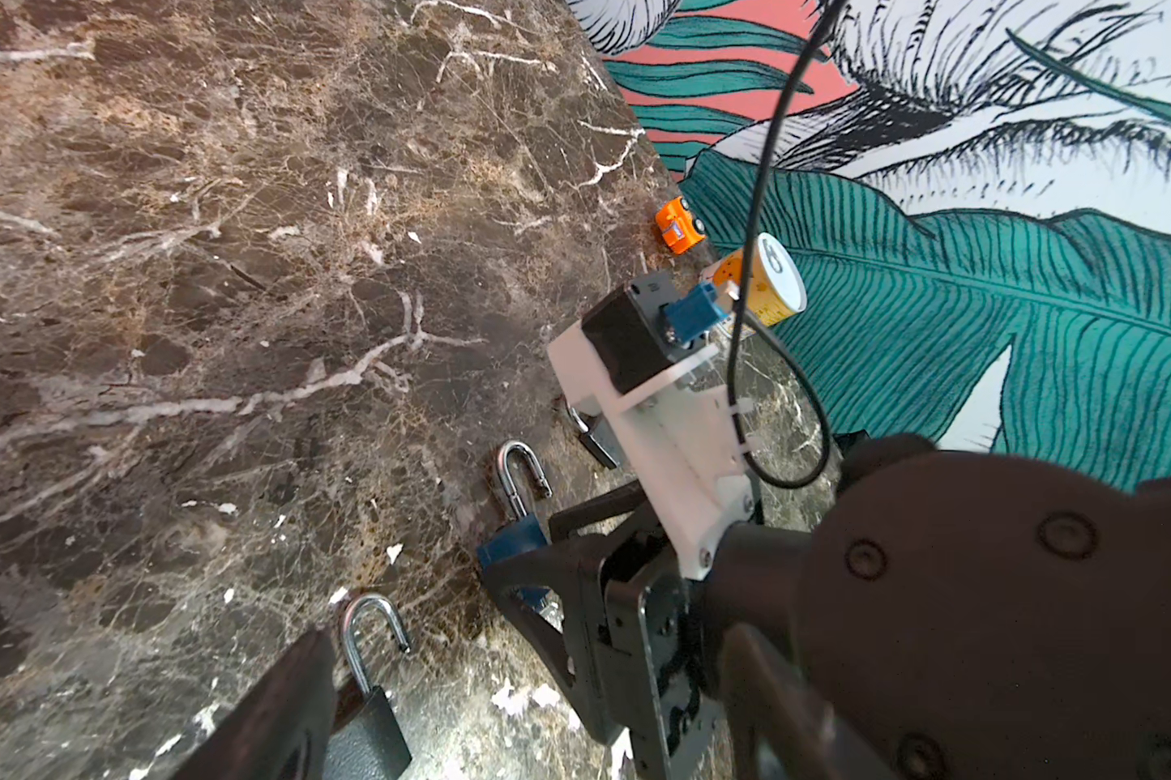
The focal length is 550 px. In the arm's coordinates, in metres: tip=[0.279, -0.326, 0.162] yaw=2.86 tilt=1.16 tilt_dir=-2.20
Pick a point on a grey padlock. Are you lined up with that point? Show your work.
Grey padlock: at (367, 725)
Where the gripper would land if it went straight down: (261, 694)
Offset right in the picture ≈ 0.035 m
Offset up in the picture ≈ -0.009 m
Picture right, in the arm's axes = (cos(yaw), sin(yaw)) = (cos(2.86), sin(2.86)) = (-0.961, 0.278)
Picture up, in the arm's axes = (-sin(yaw), cos(yaw)) = (-0.278, -0.961)
Move = offset right · picture right + offset up · picture up = 0.035 · (-0.961, 0.278) + (-0.009) · (-0.278, -0.961) = (-0.031, 0.018) m
New position = tip + move = (0.279, -0.326) + (-0.031, 0.018) = (0.248, -0.308) m
Distance to move = √((-0.031)² + 0.018²) = 0.036 m
Lined up (within 0.02 m)? 0.036 ≥ 0.02, so no
